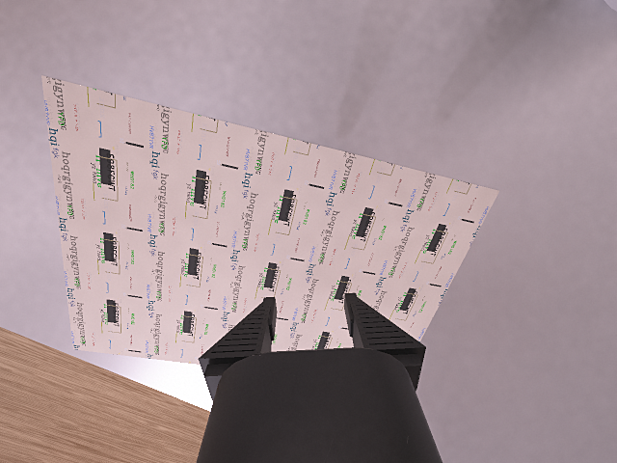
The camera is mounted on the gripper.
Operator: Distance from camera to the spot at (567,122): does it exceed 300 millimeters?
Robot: No.
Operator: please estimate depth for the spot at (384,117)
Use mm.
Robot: ~174 millimeters.
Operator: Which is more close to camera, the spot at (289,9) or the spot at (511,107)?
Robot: The spot at (289,9).
